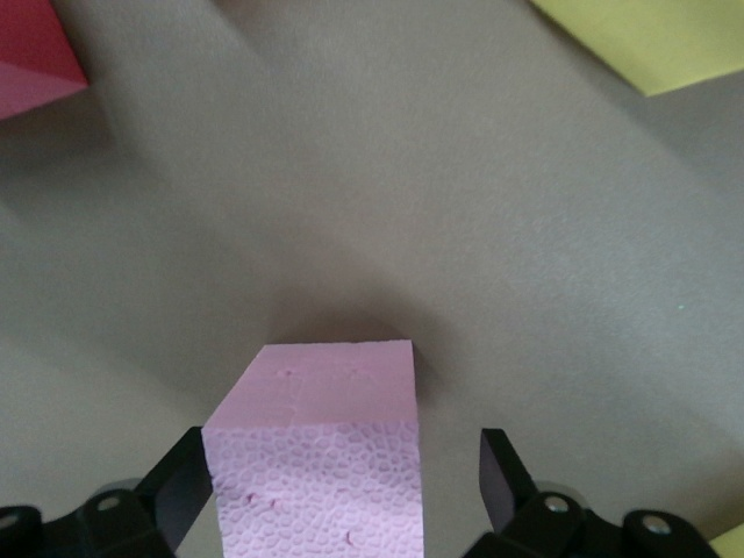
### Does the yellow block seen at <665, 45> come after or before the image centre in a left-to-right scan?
After.

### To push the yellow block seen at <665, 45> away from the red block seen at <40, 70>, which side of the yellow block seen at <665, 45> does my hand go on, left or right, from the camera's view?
Left.

